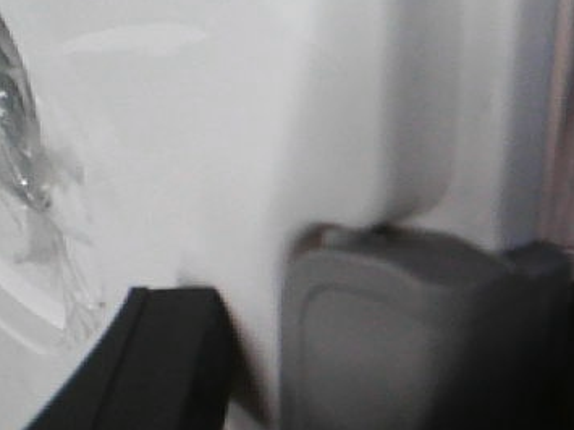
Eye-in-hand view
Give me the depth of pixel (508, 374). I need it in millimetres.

87

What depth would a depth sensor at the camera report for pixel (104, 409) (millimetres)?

87

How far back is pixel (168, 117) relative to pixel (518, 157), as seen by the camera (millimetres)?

31

